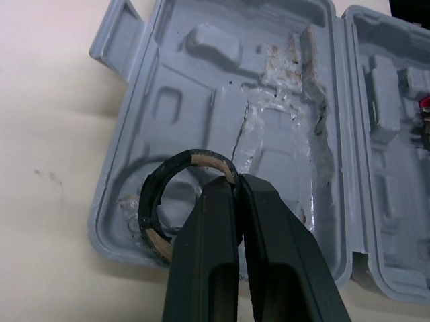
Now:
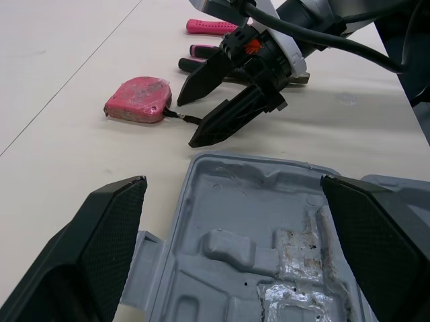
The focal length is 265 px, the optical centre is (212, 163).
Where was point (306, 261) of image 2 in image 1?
[288, 72]
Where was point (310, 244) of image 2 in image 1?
[293, 60]
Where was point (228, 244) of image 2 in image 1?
[215, 41]
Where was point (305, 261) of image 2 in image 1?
[287, 72]
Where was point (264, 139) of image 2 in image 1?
out of view
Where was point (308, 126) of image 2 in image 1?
out of view
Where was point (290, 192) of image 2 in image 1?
[276, 14]
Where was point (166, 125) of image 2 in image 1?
out of view
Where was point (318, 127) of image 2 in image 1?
out of view
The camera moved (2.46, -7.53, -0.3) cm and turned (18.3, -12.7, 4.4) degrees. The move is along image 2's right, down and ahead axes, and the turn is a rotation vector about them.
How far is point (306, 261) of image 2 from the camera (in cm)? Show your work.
In image 1: (288, 72)
Lens distortion: small
Without the rotation = (288, 72) rotated by (-18.3, 12.7, -4.4) degrees = (346, 148)
Disparity in y = 148 - 261 = -113 px
Pixels from centre = 148 - 163 = -15 px
Depth = (focal length * move down - pixels from centre * move ahead) / disparity = (265 * (-7.53) - (-15) * (-0.3)) / (-113) = (-1995.45 - 4.5) / (-113) = -1999.95 / (-113) = 17.7 cm
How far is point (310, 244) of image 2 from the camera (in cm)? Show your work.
In image 1: (293, 60)
Lens distortion: small
Without the rotation = (293, 60) rotated by (-18.3, 12.7, -4.4) degrees = (349, 136)
Disparity in y = 136 - 244 = -108 px
Pixels from centre = 136 - 163 = -27 px
Depth = (focal length * move down - pixels from centre * move ahead) / disparity = (265 * (-7.53) - (-27) * (-0.3)) / (-108) = (-1995.45 - 8.1) / (-108) = -2003.55 / (-108) = 18.6 cm
